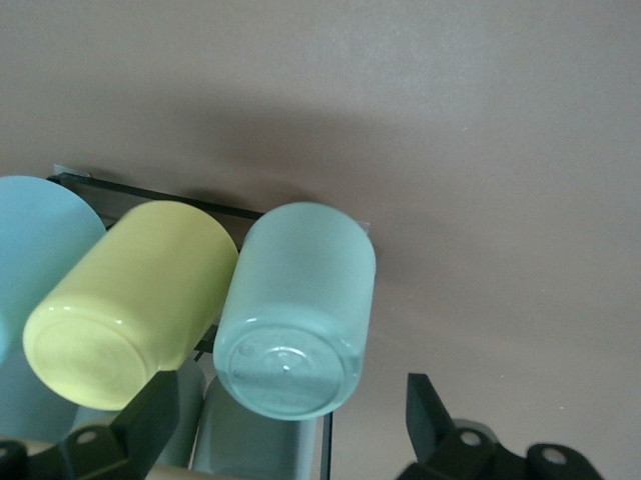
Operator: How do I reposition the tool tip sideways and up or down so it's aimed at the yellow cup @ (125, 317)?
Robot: 61 millimeters to the left, then 34 millimeters up.
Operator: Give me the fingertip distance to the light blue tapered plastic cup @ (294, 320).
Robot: 38 millimeters.
